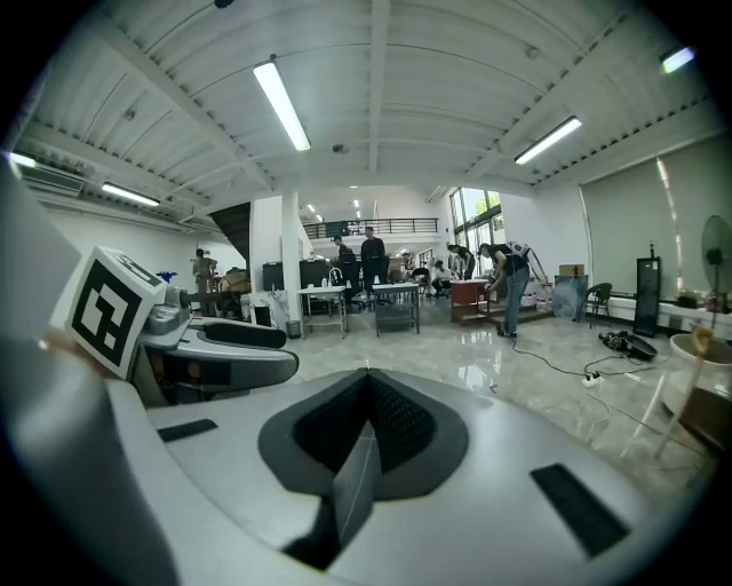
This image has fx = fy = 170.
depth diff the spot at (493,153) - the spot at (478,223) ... -9.2 feet
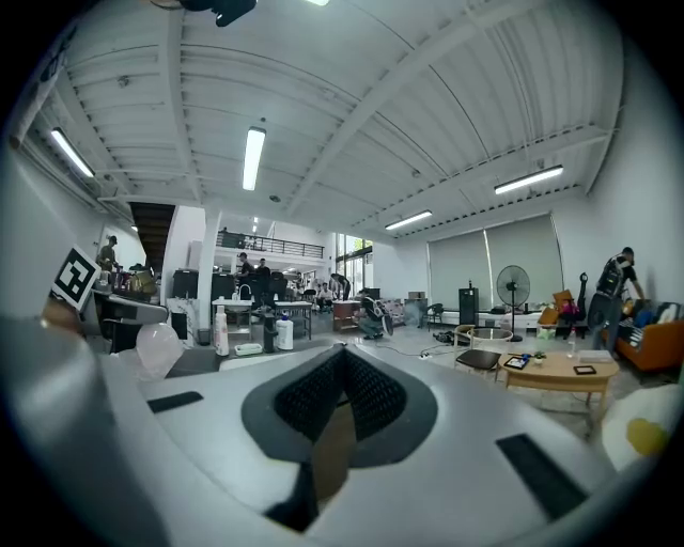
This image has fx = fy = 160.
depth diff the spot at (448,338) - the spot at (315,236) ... -14.1 feet
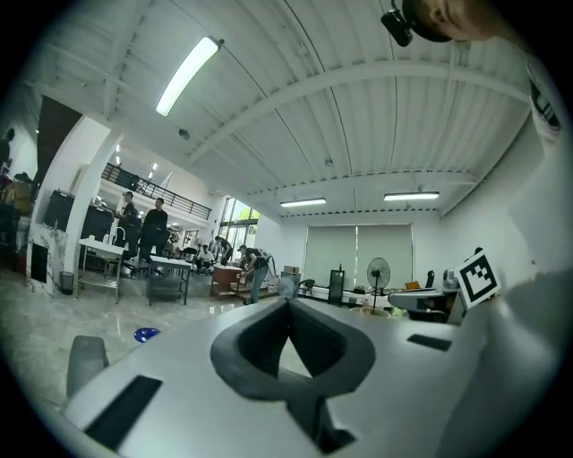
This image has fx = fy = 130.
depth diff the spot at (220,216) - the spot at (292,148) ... 13.4 feet
